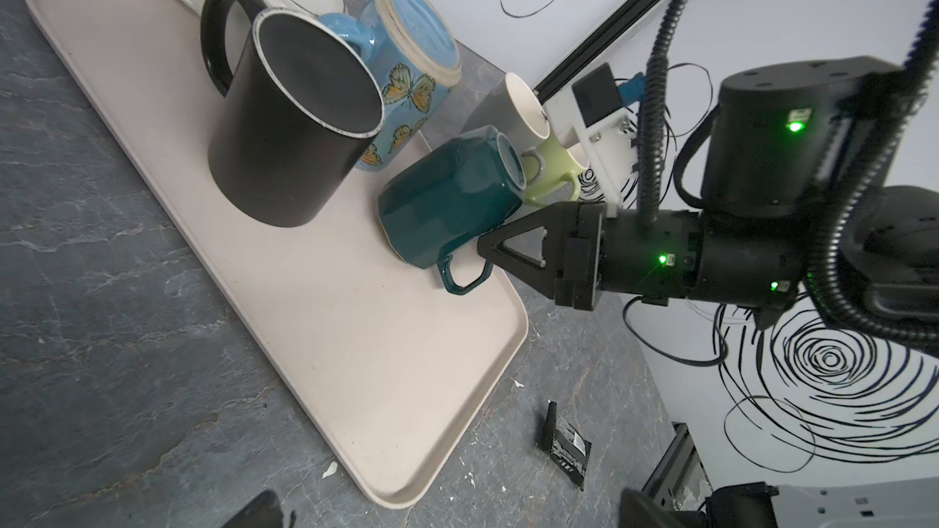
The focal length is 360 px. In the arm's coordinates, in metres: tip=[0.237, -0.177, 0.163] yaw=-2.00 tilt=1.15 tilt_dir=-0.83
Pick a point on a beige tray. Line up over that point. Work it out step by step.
Beige tray: pixel (332, 336)
Going straight down, the gripper lands at: (255, 520)
Offset right in the picture ≈ 0.023 m
Offset up in the picture ≈ 0.108 m
Picture right, in the arm's axes = (cos(yaw), sin(yaw)) = (cos(-2.00), sin(-2.00)) = (-0.416, -0.909)
Picture up, in the arm's axes = (-sin(yaw), cos(yaw)) = (0.909, -0.416)
Move = offset right · picture right + offset up · picture up = 0.023 · (-0.416, -0.909) + 0.108 · (0.909, -0.416) = (0.089, -0.066) m
Target = tip + move = (0.237, -0.177) + (0.089, -0.066) = (0.326, -0.243) m
Distance to move = √(0.089² + (-0.066)²) = 0.111 m
Lined up before the move (within 0.02 m)? 0.111 ≥ 0.02, so no
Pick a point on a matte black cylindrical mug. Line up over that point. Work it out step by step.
Matte black cylindrical mug: pixel (286, 140)
Going straight down, the gripper lands at: (255, 520)
Offset right in the picture ≈ -0.052 m, after correcting for the viewing angle (in raw pixels, the point is right of the landing spot)
Offset up in the picture ≈ 0.170 m
Picture right, in the arm's axes = (cos(yaw), sin(yaw)) = (cos(-2.00), sin(-2.00)) = (-0.416, -0.909)
Picture up, in the arm's axes = (-sin(yaw), cos(yaw)) = (0.909, -0.416)
Move = offset right · picture right + offset up · picture up = -0.052 · (-0.416, -0.909) + 0.170 · (0.909, -0.416) = (0.176, -0.023) m
Target = tip + move = (0.237, -0.177) + (0.176, -0.023) = (0.413, -0.200) m
Distance to move = √(0.176² + (-0.023)²) = 0.177 m
Lined up before the move (within 0.02 m)? 0.177 ≥ 0.02, so no
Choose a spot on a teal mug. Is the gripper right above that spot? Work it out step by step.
Teal mug: pixel (448, 196)
Going straight down, the gripper lands at: (255, 520)
Offset right in the picture ≈ 0.067 m
Offset up in the picture ≈ 0.209 m
Picture right, in the arm's axes = (cos(yaw), sin(yaw)) = (cos(-2.00), sin(-2.00)) = (-0.416, -0.909)
Picture up, in the arm's axes = (-sin(yaw), cos(yaw)) = (0.909, -0.416)
Move = offset right · picture right + offset up · picture up = 0.067 · (-0.416, -0.909) + 0.209 · (0.909, -0.416) = (0.162, -0.148) m
Target = tip + move = (0.237, -0.177) + (0.162, -0.148) = (0.399, -0.325) m
Distance to move = √(0.162² + (-0.148)²) = 0.219 m
Lined up (within 0.02 m)? 0.219 ≥ 0.02, so no
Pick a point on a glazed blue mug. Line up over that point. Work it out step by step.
Glazed blue mug: pixel (415, 74)
Going straight down, the gripper lands at: (255, 520)
Offset right in the picture ≈ 0.009 m
Offset up in the picture ≈ 0.265 m
Picture right, in the arm's axes = (cos(yaw), sin(yaw)) = (cos(-2.00), sin(-2.00)) = (-0.416, -0.909)
Picture up, in the arm's axes = (-sin(yaw), cos(yaw)) = (0.909, -0.416)
Move = offset right · picture right + offset up · picture up = 0.009 · (-0.416, -0.909) + 0.265 · (0.909, -0.416) = (0.237, -0.118) m
Target = tip + move = (0.237, -0.177) + (0.237, -0.118) = (0.474, -0.295) m
Distance to move = √(0.237² + (-0.118)²) = 0.265 m
Lined up before the move (within 0.02 m)? 0.265 ≥ 0.02, so no
